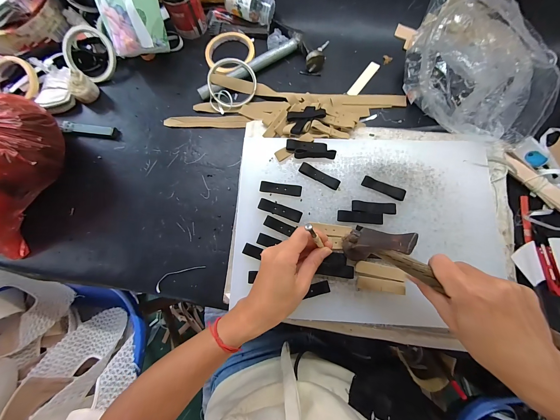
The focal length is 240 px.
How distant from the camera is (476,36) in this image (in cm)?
31.9

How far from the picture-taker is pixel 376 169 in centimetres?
35.0

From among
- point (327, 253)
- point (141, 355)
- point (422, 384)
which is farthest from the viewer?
point (141, 355)

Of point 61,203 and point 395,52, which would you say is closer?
point 61,203

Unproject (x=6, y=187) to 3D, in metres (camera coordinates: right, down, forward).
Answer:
(-0.399, -0.033, 0.345)

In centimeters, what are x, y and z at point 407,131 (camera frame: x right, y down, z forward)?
(20.8, -12.9, 38.7)

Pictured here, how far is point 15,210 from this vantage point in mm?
372

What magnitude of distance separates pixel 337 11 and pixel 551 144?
0.43 meters

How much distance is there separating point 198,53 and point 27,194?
0.39 meters

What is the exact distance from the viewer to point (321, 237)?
10.98 inches

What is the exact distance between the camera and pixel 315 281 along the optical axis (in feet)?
1.03

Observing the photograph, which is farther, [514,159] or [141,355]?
[141,355]

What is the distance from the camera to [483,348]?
20.6 centimetres

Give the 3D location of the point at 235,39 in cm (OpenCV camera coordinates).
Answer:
(-8.9, -33.9, 47.2)

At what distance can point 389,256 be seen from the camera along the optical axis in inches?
9.69

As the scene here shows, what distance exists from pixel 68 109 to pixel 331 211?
1.702ft

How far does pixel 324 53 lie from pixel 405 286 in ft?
1.43

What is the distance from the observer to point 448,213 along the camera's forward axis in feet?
1.08

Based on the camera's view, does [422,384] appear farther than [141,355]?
No

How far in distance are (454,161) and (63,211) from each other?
623 mm

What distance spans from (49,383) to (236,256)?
489mm

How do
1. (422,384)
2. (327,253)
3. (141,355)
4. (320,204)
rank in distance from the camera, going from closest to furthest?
(327,253)
(320,204)
(422,384)
(141,355)

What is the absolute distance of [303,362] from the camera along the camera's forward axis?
14.88 inches
